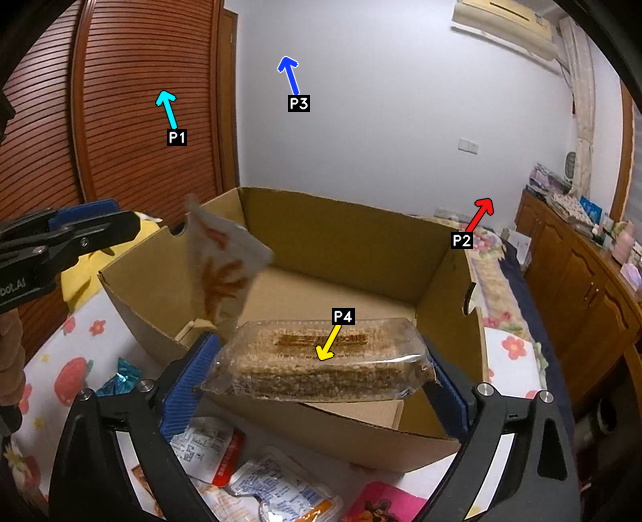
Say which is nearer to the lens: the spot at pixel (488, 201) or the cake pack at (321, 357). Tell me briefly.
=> The cake pack at (321, 357), by the look of it.
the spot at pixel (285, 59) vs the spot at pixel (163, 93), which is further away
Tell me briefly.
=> It would be the spot at pixel (285, 59).
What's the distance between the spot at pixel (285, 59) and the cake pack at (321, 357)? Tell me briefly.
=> ~2200 mm
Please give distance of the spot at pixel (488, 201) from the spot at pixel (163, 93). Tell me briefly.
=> That's roughly 2234 mm.
